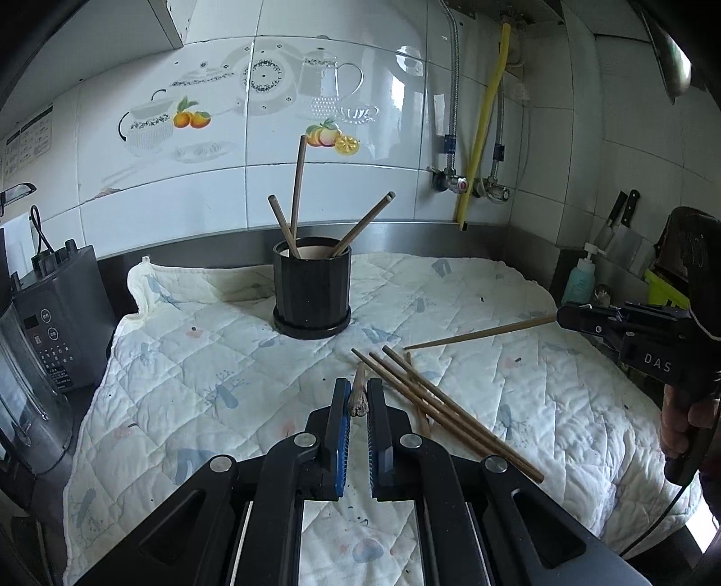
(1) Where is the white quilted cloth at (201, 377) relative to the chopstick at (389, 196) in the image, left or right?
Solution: left
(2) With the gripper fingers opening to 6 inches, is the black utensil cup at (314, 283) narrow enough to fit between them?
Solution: yes
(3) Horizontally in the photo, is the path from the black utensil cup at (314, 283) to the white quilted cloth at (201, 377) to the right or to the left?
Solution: left
